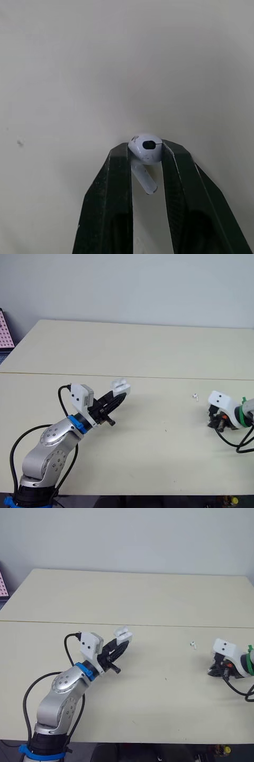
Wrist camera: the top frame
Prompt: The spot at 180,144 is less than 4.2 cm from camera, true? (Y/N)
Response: N

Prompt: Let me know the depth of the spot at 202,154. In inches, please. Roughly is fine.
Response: The spot at 202,154 sits about 4 in away.

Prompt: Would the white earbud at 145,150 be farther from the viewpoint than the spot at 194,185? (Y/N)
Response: Y

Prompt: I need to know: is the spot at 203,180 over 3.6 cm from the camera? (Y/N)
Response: Y

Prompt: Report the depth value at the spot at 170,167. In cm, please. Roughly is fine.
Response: Maybe 8 cm.

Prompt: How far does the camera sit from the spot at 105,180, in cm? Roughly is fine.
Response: Somewhere near 7 cm.

